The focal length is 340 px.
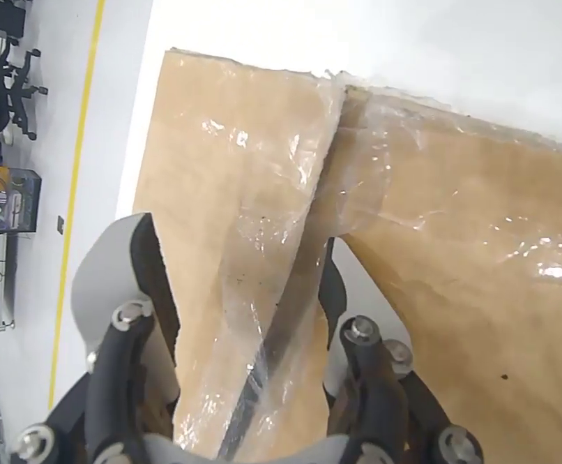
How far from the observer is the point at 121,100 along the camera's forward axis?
5.291ft

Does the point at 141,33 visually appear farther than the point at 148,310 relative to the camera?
Yes

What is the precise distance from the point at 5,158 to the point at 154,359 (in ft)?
11.909

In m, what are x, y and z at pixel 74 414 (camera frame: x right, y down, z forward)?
(-0.046, 0.041, 0.067)

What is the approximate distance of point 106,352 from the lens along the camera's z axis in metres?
0.074

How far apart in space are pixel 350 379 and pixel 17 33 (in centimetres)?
371.5

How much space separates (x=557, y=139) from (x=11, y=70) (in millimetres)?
3351

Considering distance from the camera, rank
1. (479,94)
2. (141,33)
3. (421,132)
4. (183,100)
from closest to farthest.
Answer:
(421,132), (183,100), (479,94), (141,33)

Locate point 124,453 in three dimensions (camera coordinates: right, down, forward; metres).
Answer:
(-0.029, 0.041, 0.056)

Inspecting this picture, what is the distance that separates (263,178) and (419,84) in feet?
0.637

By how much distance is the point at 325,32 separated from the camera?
30.1 centimetres

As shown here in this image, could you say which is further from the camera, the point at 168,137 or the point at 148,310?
the point at 168,137

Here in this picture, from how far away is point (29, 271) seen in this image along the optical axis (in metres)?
2.481

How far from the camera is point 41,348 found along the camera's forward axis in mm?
2404

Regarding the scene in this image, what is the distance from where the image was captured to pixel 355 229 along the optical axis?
12.4cm

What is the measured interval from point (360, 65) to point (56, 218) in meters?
2.444

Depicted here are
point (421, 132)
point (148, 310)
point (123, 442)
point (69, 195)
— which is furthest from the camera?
point (69, 195)

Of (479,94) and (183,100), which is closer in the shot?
(183,100)

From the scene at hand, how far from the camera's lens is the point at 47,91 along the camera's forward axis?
7.132ft

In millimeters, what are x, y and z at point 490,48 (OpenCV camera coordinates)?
(141, -123, 232)

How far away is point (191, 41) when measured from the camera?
405 mm

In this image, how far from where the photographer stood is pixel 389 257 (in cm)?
11.8
